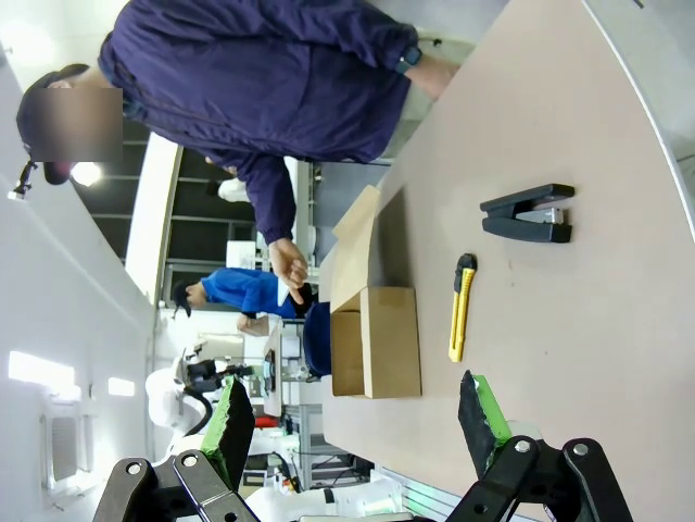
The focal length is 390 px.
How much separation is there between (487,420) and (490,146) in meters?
0.43

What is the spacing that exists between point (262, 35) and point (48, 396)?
289.3cm

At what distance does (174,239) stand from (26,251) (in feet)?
14.24

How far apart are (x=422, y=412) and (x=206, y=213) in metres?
6.52

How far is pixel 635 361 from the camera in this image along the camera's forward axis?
0.26 metres

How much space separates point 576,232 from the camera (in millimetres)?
332

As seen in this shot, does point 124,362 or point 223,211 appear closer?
point 124,362

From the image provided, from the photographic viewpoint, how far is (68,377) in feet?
8.53

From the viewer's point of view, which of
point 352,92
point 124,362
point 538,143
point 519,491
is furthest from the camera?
point 124,362

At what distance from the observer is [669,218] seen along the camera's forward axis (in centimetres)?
23.1

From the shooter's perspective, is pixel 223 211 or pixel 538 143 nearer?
pixel 538 143

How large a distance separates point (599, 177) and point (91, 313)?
3.99 m

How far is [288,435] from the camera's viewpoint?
254.5cm

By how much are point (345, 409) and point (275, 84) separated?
2.675 ft

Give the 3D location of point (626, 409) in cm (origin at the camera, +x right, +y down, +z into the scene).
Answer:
(23.2, 11.5, 25.8)

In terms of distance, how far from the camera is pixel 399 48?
2.059ft

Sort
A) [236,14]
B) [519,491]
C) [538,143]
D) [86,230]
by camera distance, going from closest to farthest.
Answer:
[519,491]
[538,143]
[236,14]
[86,230]

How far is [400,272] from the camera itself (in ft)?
2.39

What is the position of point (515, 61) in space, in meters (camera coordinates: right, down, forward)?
(0.203, -0.254, 0.404)

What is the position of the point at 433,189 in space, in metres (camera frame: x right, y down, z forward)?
(0.137, -0.130, 0.614)

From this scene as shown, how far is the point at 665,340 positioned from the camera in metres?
0.23

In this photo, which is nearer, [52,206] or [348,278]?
[348,278]

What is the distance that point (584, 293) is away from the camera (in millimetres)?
319
